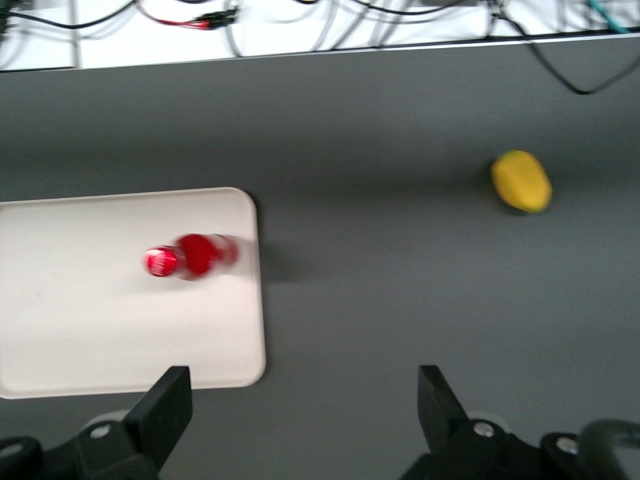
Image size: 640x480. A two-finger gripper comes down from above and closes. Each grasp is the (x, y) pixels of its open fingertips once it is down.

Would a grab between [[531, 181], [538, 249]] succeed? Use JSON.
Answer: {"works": false, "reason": "finger_hits_object"}

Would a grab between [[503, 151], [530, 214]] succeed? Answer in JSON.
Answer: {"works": true}

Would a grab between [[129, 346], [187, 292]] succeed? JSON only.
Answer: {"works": false, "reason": "misses"}

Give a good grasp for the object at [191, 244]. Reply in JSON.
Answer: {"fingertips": [[149, 232], [209, 278]]}

